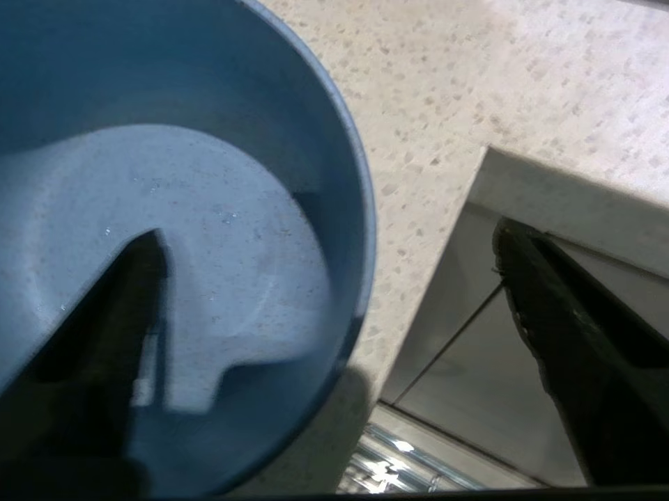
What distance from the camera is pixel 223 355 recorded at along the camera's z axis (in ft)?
0.444

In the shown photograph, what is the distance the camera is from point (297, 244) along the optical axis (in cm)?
14.3

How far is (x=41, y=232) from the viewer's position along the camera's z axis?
14.2 cm

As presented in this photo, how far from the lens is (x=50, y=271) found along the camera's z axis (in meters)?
0.141

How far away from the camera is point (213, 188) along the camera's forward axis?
148 mm

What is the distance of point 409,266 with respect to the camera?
0.147 metres

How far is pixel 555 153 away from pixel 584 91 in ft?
0.105

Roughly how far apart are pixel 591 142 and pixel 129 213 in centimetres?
16.3

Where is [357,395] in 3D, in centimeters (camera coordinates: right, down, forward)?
(0.7, 4.3, 13.4)

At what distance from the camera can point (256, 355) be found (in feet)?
0.441

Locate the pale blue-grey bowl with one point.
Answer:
(98,174)

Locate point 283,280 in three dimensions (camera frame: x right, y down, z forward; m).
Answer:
(-0.016, 0.009, 0.140)

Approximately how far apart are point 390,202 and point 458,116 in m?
0.045

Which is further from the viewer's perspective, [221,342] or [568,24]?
[568,24]

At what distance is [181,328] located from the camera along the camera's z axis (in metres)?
0.137

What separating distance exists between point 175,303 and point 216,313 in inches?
0.53
